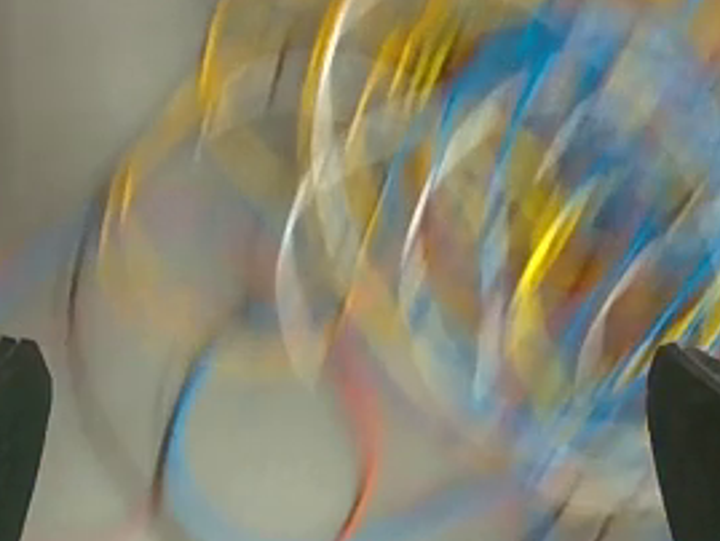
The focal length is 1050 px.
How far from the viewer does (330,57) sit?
31.8 cm

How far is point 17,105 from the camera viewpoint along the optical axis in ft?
0.971

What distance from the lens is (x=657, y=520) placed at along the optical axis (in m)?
0.350

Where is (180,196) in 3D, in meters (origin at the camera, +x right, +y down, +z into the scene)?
(-0.052, -0.022, 0.308)

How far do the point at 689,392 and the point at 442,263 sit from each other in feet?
0.626

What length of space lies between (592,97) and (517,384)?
0.309 feet

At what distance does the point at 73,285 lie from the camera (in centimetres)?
29.9

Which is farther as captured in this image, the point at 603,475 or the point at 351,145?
the point at 603,475

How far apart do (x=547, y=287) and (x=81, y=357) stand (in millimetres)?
142

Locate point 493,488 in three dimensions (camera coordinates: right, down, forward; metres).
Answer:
(0.042, 0.069, 0.334)

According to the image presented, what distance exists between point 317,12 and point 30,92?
88mm

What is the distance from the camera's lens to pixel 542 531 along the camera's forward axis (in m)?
0.338

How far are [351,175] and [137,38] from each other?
0.074 metres

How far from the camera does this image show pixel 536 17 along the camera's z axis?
33.4cm

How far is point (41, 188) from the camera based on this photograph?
0.297 meters

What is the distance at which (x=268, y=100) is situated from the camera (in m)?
0.314

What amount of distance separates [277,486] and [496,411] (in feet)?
0.237

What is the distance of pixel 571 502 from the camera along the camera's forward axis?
1.116 ft

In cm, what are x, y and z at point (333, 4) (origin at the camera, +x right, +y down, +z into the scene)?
(-0.8, -8.2, 32.0)
